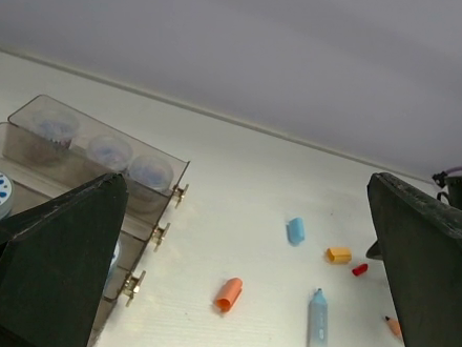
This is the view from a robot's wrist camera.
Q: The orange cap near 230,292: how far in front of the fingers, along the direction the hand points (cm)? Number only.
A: 8.6
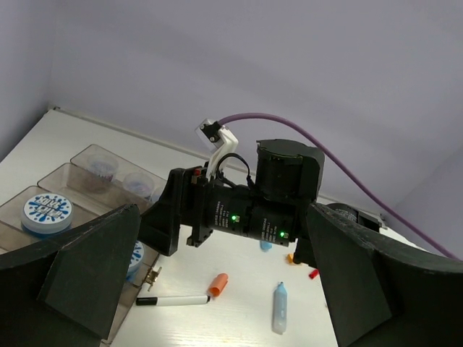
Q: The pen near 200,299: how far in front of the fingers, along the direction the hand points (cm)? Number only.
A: 5.9
